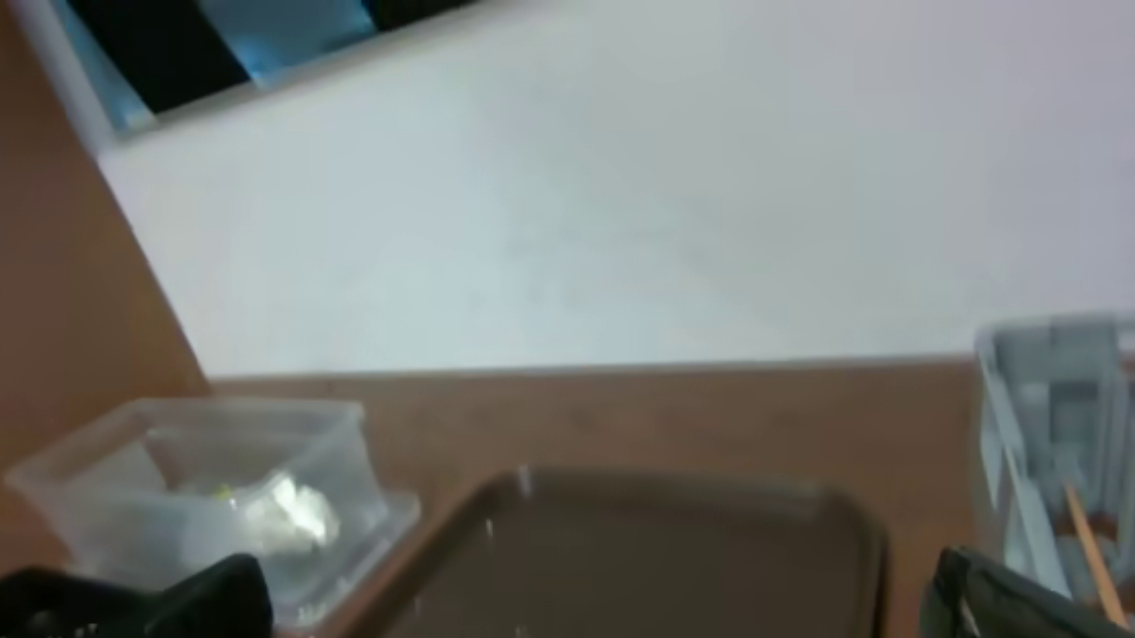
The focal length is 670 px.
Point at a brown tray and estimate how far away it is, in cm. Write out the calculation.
Location: (651, 595)
Edges: (370, 602), (883, 602)
Span in pixels = 883 - 370 = 513 px
Physical span ≈ 31.9 cm
Depth = focal length * physical span / span in pixels = 670 * 31.9 / 513 = 41.7 cm
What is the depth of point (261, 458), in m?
0.596
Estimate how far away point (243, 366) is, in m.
1.004
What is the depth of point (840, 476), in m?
0.463
